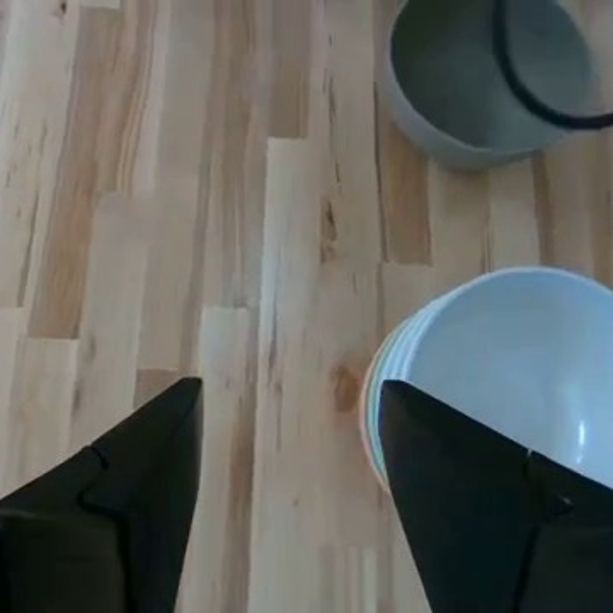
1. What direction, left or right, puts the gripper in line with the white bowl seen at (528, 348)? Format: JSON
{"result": "right"}
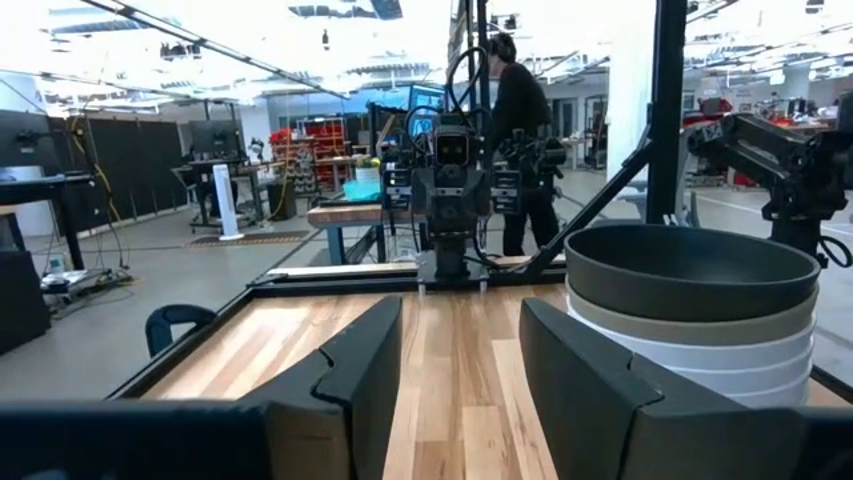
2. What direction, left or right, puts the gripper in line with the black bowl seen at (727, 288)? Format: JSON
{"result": "right"}
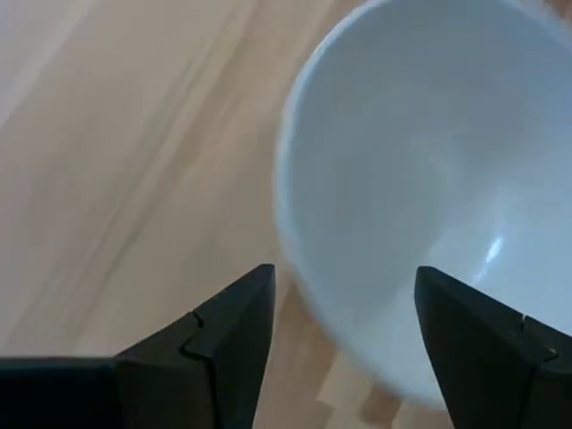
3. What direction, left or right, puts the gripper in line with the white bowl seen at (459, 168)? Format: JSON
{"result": "right"}
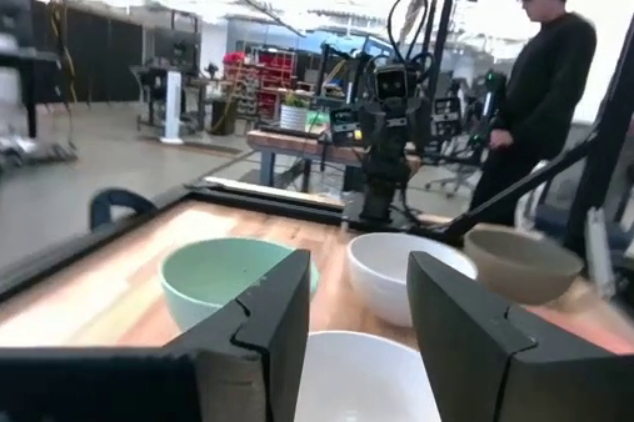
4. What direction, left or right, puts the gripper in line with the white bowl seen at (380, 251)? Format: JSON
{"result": "right"}
